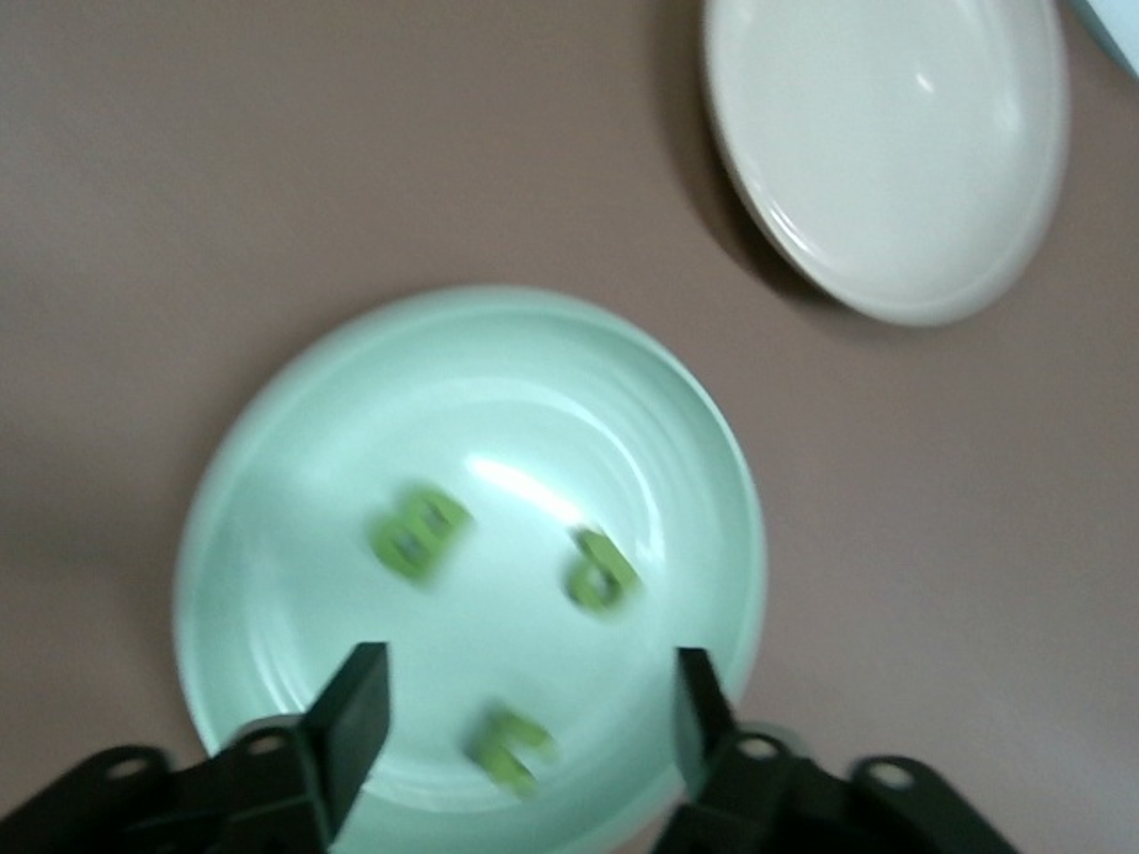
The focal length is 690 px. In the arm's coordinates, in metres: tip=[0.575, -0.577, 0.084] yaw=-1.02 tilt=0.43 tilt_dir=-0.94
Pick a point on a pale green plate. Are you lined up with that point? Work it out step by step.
Pale green plate: at (285, 515)
Spot straight below the gripper: (447, 604)
Error right in the picture ≈ -0.052 m
Error up in the picture ≈ 0.036 m
Picture right, in the arm's axes = (cos(yaw), sin(yaw)) = (cos(-1.02), sin(-1.02)) = (0.523, -0.852)
Picture up, in the arm's axes = (-sin(yaw), cos(yaw)) = (0.852, 0.523)
Move = error right · picture right + error up · picture up = -0.052 · (0.523, -0.852) + 0.036 · (0.852, 0.523) = (0.003, 0.063) m
Goal = tip + move = (0.575, -0.577) + (0.003, 0.063) = (0.578, -0.514) m
Distance to move = √(0.003² + 0.063²) = 0.063 m
Lined up (within 0.02 m)? 0.063 ≥ 0.02, so no
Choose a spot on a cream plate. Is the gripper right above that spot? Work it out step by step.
Cream plate: at (890, 153)
Spot straight below the gripper: (447, 604)
Error right in the picture ≈ 0.210 m
Error up in the picture ≈ 0.181 m
Picture right, in the arm's axes = (cos(yaw), sin(yaw)) = (cos(-1.02), sin(-1.02)) = (0.523, -0.852)
Picture up, in the arm's axes = (-sin(yaw), cos(yaw)) = (0.852, 0.523)
Move = error right · picture right + error up · picture up = 0.210 · (0.523, -0.852) + 0.181 · (0.852, 0.523) = (0.264, -0.084) m
Goal = tip + move = (0.575, -0.577) + (0.264, -0.084) = (0.839, -0.661) m
Distance to move = √(0.264² + (-0.084)²) = 0.277 m
Lined up (within 0.02 m)? 0.277 ≥ 0.02, so no
